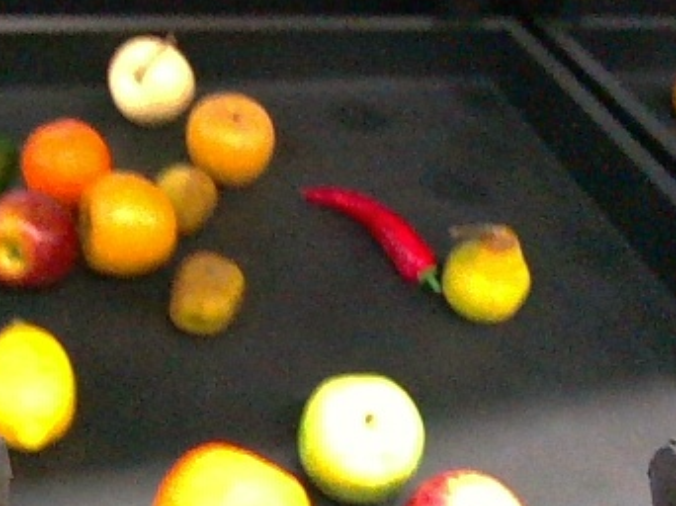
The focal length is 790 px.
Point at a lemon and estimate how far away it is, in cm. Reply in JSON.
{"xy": [28, 384], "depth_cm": 52.2}
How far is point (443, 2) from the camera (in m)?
1.015
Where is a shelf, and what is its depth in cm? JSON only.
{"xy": [615, 340], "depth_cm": 69.1}
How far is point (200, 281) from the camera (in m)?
0.622
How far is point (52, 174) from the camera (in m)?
0.699
